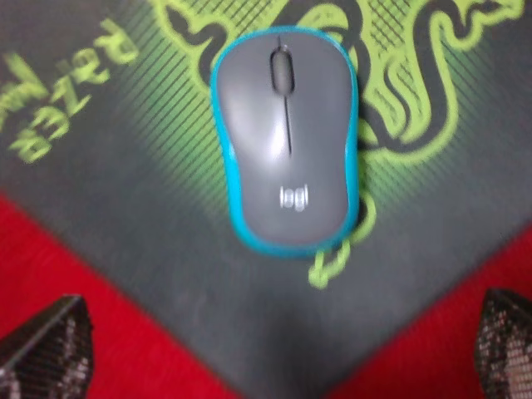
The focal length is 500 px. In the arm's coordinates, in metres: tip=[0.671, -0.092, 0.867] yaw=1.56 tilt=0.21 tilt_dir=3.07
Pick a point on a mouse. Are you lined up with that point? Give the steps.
Mouse: pixel (285, 89)
Where the gripper would land: (272, 238)
Error right in the image ≈ 0.005 m
Error up in the image ≈ 0.060 m
Image right, in the arm's axes = (cos(yaw), sin(yaw)) = (cos(1.56), sin(1.56)) = (0.011, 1.000)
Image up, in the arm's axes = (-sin(yaw), cos(yaw)) = (-1.000, 0.011)
Move = error right * image right + error up * image up = 0.005 * (0.011, 1.000) + 0.060 * (-1.000, 0.011) = (-0.060, 0.006) m
Goal = tip + move = (0.671, -0.092) + (-0.060, 0.006) = (0.611, -0.086) m
Distance to move = sqrt((-0.060)^2 + 0.006^2) = 0.060 m
Lined up (within 0.02 m)? 0.060 >= 0.02, so no
